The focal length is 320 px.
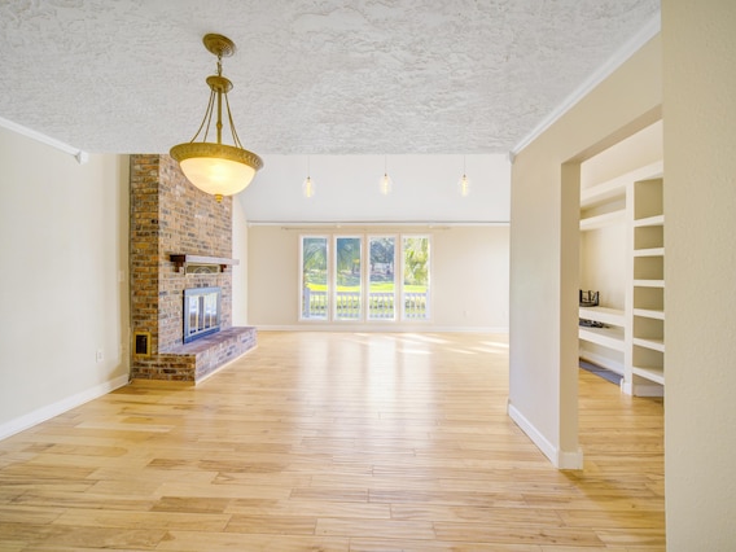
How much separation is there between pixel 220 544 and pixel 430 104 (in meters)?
2.68

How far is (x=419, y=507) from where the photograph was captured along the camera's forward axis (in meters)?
1.74

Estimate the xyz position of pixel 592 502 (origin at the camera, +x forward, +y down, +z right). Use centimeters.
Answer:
(181, 127, 126)

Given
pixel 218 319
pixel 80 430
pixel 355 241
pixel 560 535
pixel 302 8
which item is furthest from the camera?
pixel 355 241

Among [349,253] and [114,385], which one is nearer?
[114,385]

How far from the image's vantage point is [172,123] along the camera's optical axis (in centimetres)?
236

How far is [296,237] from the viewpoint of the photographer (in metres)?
7.01

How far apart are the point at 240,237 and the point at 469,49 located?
5.91 metres

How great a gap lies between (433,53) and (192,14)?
1.11m

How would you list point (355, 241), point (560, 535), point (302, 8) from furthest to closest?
1. point (355, 241)
2. point (560, 535)
3. point (302, 8)

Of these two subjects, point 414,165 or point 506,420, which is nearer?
point 506,420

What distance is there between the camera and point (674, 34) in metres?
0.78

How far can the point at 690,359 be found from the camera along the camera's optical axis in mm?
765

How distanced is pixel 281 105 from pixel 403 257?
5121 millimetres

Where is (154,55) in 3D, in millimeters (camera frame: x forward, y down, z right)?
(1620, -1134, -1095)

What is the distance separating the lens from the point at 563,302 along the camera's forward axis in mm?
2097

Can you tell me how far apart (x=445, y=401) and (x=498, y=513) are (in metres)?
1.46

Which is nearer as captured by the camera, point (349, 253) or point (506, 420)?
point (506, 420)

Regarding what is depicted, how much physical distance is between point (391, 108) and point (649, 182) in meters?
3.04

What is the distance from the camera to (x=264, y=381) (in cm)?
369

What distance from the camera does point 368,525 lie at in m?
1.62

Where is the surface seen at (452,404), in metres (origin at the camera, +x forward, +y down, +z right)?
(3.07, 1.23, 0.81)

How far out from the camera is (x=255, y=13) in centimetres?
136
